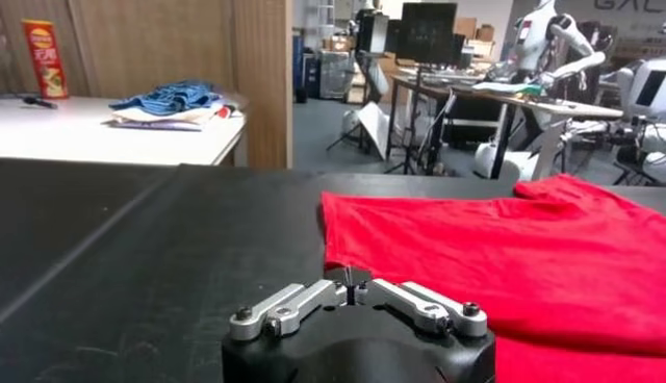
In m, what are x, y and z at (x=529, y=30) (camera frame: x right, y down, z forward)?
(1.384, -1.145, 2.399)

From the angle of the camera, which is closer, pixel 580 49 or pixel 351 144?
pixel 580 49

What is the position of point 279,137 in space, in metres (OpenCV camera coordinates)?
(-0.158, -0.159, 0.998)

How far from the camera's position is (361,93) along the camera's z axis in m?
5.611

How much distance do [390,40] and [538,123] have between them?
1312 millimetres

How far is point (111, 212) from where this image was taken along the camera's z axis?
401 millimetres

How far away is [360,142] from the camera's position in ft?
11.174

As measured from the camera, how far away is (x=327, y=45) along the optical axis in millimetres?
6086

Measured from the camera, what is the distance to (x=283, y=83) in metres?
0.913

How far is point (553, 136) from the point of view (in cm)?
159.6

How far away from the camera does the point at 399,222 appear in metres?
0.410

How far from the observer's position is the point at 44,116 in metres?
0.806

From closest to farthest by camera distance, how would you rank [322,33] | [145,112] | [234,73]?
[145,112] → [234,73] → [322,33]

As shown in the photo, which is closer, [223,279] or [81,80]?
[223,279]

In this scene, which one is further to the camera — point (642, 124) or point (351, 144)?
point (351, 144)

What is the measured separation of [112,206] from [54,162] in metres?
0.216

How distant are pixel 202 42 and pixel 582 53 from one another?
243.7 centimetres

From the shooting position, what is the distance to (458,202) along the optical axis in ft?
1.561

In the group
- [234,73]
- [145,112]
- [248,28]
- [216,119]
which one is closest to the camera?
[145,112]

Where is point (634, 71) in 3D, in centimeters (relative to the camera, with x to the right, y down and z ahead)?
(148.4, -59.8, 167.4)

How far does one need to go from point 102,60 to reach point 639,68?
2311 millimetres

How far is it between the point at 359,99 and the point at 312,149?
2666 mm

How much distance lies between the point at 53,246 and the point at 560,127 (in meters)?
1.831
